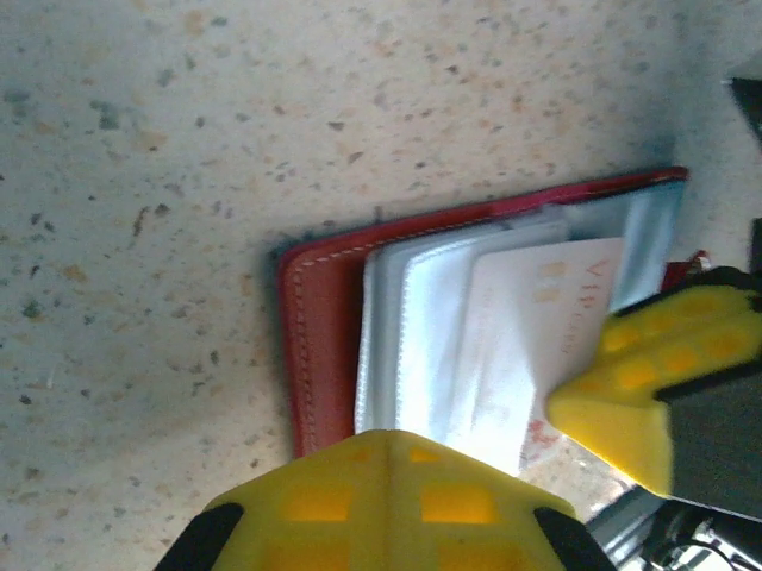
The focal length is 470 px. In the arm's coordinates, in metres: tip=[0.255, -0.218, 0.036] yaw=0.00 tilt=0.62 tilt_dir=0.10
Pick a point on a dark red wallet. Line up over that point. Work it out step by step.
Dark red wallet: pixel (320, 339)
Going straight down, the gripper lands at: (330, 395)
Error right in the picture ~ -0.002 m
Error up in the picture ~ 0.016 m
Picture right, in the arm's axes = (cos(yaw), sin(yaw)) = (cos(0.00), sin(0.00)) = (1.000, 0.000)
Picture up, in the arm's axes = (-sin(yaw), cos(yaw)) = (0.000, 1.000)
Move = error right * picture right + error up * picture up = -0.002 * (1.000, 0.000) + 0.016 * (0.000, 1.000) = (-0.002, 0.016) m
Target = tip + move = (0.255, -0.218) + (-0.002, 0.016) = (0.253, -0.202) m
Length of the move = sqrt((-0.002)**2 + 0.016**2) = 0.016 m
Lined up before moving (within 0.02 m)? 0.016 < 0.02, so yes
